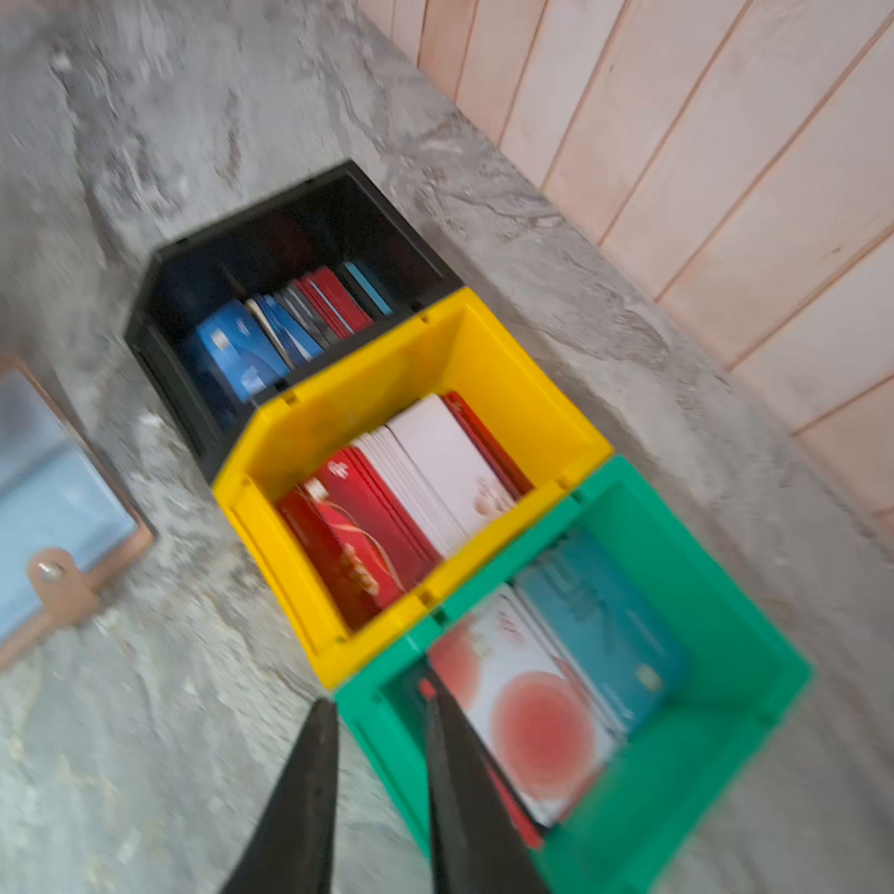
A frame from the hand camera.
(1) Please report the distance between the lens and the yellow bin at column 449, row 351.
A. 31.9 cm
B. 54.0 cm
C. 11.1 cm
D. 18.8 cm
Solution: A
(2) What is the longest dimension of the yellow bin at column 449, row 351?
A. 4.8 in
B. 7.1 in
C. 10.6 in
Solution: B
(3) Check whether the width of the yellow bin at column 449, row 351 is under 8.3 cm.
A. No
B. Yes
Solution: A
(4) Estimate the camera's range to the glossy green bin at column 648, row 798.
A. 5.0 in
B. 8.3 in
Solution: B
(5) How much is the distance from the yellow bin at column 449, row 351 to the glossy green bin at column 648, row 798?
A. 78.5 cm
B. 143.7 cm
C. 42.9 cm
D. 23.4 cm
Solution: D
